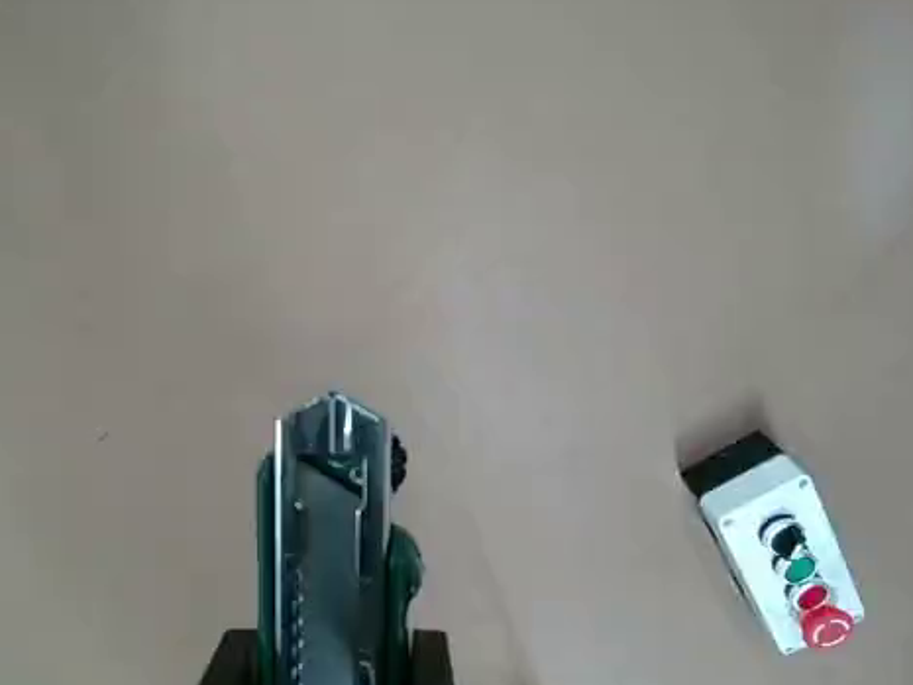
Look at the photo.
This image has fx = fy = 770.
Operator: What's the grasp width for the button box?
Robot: 0.076 m
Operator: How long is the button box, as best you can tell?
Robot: 0.177 m
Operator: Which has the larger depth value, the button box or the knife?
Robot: the button box
